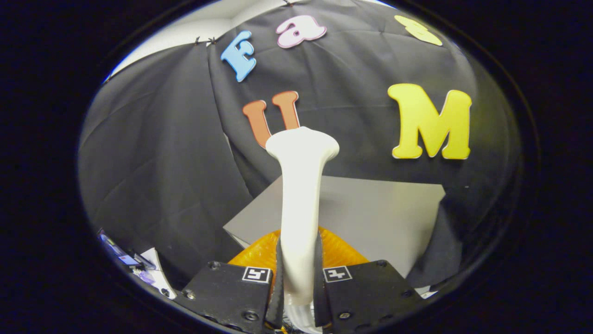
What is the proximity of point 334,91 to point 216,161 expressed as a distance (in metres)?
0.65

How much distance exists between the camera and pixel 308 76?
17.04 inches

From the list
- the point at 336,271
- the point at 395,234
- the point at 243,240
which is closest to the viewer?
the point at 336,271

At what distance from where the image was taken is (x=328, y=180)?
0.41 m

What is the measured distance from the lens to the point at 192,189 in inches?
22.32

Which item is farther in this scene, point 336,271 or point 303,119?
point 303,119

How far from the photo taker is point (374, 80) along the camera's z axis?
0.35 m

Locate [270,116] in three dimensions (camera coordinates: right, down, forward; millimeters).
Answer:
(-124, -251, 576)

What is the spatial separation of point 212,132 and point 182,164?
24.4 cm

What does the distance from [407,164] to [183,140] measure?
94.4 centimetres

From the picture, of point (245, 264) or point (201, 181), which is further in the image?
point (201, 181)

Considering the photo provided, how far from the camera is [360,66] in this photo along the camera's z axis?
0.34 m

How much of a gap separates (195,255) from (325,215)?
2.592ft

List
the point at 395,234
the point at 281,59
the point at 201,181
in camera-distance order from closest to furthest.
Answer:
the point at 395,234
the point at 281,59
the point at 201,181

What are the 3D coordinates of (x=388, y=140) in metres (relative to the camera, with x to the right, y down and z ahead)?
(0.303, -0.114, 0.444)

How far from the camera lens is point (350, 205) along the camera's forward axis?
0.992 ft

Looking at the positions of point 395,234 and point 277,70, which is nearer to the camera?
point 395,234

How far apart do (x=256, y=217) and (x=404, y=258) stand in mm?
314

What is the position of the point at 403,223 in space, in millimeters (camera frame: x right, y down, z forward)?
(193, 118, 213)

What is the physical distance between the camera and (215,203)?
2.215 ft

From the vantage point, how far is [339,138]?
1.696ft

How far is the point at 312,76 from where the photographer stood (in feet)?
1.41

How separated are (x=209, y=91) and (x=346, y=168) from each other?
81.5 centimetres
